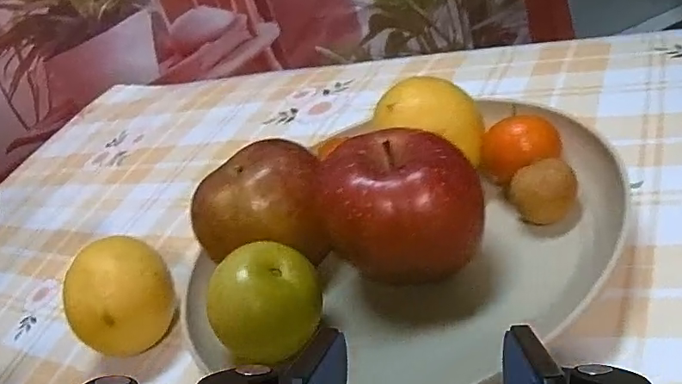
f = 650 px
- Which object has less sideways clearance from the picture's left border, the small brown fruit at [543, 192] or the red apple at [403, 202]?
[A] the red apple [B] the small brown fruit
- A
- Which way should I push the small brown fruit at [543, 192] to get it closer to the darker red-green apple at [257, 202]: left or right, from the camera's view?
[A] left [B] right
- A
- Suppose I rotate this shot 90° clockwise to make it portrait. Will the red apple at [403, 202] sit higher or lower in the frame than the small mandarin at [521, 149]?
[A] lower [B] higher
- B
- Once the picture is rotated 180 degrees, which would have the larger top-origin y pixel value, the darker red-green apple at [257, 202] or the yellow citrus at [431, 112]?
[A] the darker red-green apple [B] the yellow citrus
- B
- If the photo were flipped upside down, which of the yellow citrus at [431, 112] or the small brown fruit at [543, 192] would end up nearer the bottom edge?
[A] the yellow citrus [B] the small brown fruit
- A
